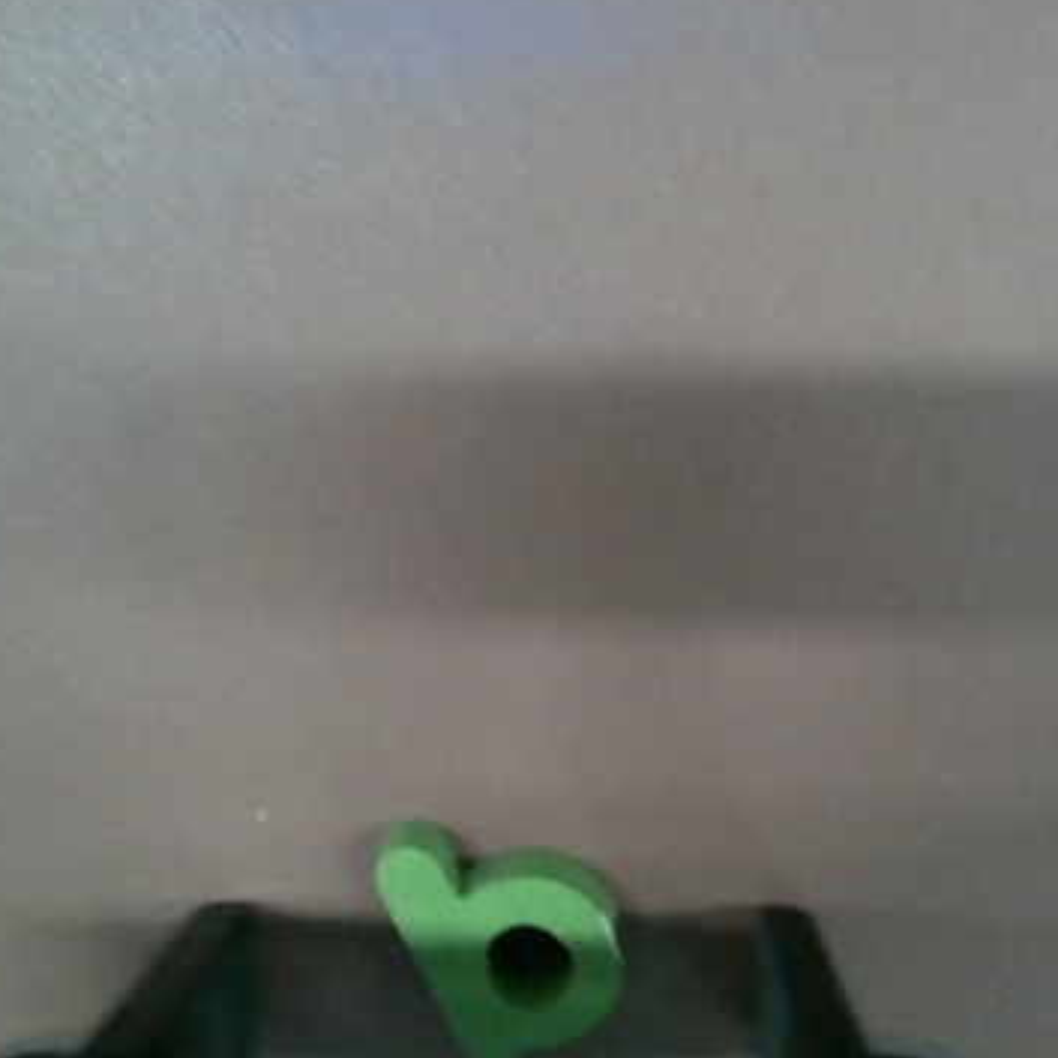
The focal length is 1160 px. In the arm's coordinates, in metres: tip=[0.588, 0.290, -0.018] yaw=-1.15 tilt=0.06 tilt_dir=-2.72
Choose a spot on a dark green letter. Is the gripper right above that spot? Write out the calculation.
Dark green letter: at (514, 948)
Going straight down, the gripper lands at: (512, 960)
Gap right in the picture ≈ 0.002 m
Gap up in the picture ≈ 0.009 m
Picture right, in the arm's axes = (cos(yaw), sin(yaw)) = (cos(-1.15), sin(-1.15)) = (0.408, -0.913)
Picture up, in the arm's axes = (-sin(yaw), cos(yaw)) = (0.913, 0.408)
Move = gap right · picture right + gap up · picture up = 0.002 · (0.408, -0.913) + 0.009 · (0.913, 0.408) = (0.009, 0.002) m
New position = tip + move = (0.588, 0.290) + (0.009, 0.002) = (0.597, 0.292) m
Length of the move = √(0.009² + 0.002²) = 0.009 m
Lined up (within 0.02 m)? 0.009 < 0.02, so yes
